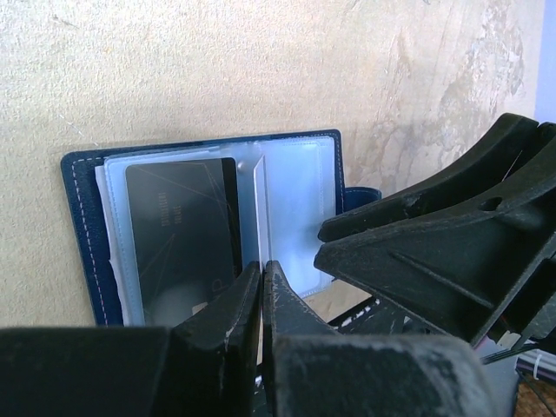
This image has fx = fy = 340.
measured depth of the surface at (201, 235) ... 6.3 inches
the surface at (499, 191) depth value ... 5.4 inches
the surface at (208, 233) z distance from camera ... 6.4 inches
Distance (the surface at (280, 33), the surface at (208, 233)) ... 4.6 inches
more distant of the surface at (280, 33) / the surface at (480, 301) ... the surface at (280, 33)
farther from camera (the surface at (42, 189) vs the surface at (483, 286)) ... the surface at (483, 286)
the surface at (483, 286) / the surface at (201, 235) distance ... 5.1 inches
